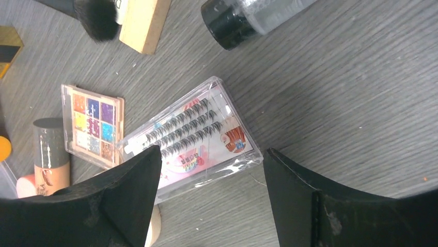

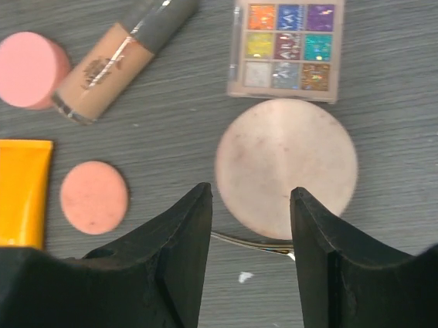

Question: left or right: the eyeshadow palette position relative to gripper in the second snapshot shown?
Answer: Right

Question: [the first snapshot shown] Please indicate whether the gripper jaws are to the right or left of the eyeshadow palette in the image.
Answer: Right

